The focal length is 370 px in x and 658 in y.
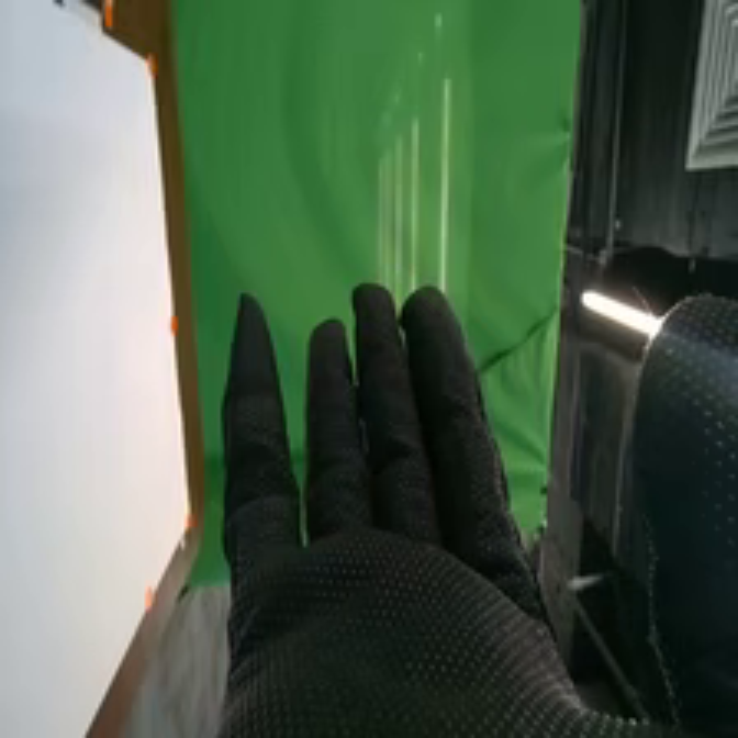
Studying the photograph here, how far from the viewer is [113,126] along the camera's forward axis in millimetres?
331

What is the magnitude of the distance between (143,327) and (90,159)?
0.10m

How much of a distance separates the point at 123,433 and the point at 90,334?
62mm

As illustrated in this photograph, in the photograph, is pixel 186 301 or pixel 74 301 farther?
pixel 186 301

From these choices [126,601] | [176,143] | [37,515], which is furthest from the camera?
[176,143]

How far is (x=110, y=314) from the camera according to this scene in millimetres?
317

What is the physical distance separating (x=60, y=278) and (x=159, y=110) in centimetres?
20.3

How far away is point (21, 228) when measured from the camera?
23.1 cm

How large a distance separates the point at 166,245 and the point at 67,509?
211mm

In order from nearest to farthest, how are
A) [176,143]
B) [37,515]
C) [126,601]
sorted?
[37,515] → [126,601] → [176,143]

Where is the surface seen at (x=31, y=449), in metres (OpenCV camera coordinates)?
(-0.217, 0.030, 0.234)

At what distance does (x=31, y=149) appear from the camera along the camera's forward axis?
241 mm

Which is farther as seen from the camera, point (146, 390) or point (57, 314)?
point (146, 390)

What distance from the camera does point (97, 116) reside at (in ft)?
1.01

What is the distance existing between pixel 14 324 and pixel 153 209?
0.19 metres

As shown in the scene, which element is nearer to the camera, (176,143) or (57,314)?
(57,314)

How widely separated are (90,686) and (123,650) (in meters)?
0.04

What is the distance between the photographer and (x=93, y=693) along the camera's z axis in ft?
0.94

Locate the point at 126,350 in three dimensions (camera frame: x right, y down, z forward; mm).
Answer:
(-227, -8, 341)

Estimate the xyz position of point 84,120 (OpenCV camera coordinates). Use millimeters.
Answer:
(-228, -109, 291)

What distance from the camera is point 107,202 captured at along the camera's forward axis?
1.043 ft

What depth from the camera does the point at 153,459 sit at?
0.38 meters

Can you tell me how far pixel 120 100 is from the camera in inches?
13.47
